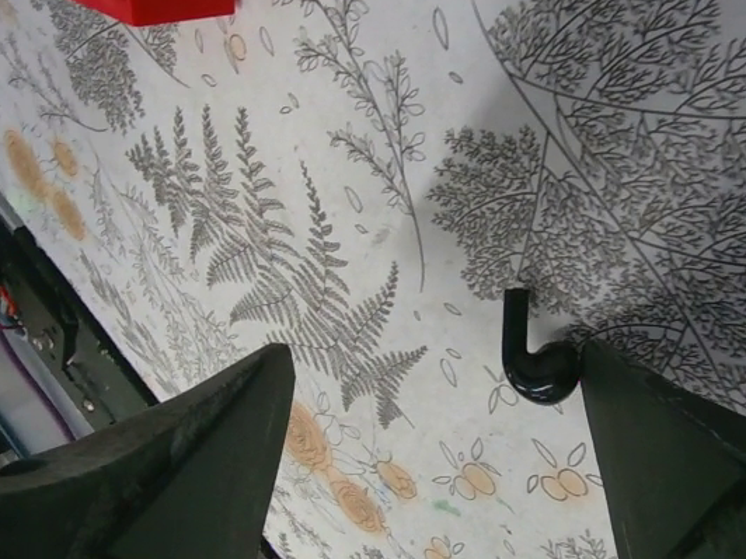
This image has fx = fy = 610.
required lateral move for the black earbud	Right
